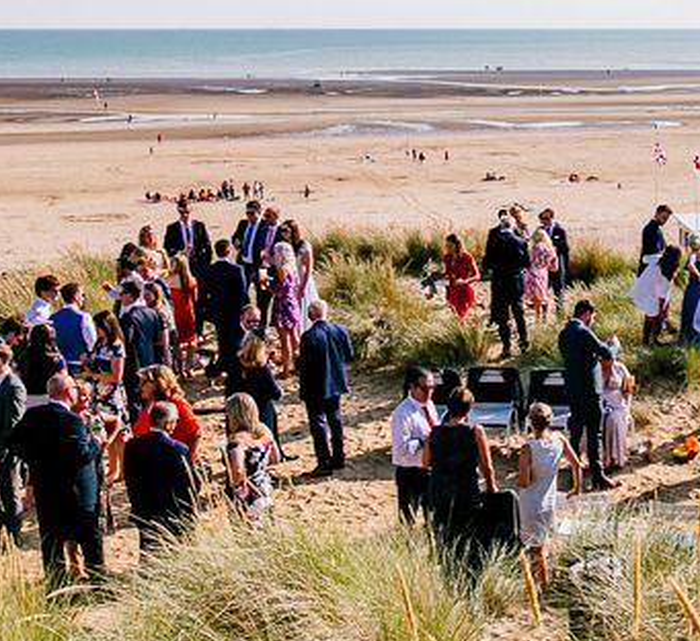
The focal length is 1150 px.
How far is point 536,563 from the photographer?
703 centimetres

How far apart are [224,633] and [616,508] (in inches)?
135

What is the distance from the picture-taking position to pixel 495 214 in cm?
2368

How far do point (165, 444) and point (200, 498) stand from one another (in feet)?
2.19

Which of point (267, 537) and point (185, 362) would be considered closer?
point (267, 537)

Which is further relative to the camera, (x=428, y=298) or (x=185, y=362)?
(x=428, y=298)

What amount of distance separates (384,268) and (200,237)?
8.21ft

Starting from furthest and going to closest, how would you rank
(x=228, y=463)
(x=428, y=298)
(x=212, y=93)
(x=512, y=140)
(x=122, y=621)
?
1. (x=212, y=93)
2. (x=512, y=140)
3. (x=428, y=298)
4. (x=228, y=463)
5. (x=122, y=621)

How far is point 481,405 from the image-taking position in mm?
10142

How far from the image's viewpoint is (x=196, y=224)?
1424 cm

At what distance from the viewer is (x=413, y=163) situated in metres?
33.5

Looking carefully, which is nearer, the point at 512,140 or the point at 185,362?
the point at 185,362

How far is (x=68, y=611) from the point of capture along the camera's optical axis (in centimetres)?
513

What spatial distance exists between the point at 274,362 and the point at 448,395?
6.01 metres

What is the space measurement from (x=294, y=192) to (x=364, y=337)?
15.8 m

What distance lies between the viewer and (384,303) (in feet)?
45.3

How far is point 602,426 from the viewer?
9232 millimetres

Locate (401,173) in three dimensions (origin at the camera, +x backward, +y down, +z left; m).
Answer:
(-31.46, -4.03, -1.41)

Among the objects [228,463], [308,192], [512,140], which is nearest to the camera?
[228,463]

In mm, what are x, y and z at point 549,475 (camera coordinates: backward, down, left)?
(-7064, 938, -1216)

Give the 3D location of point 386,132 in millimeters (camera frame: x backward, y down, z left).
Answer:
(-43842, -7197, -1407)

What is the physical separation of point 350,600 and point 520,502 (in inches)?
93.6

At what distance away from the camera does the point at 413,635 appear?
180 inches
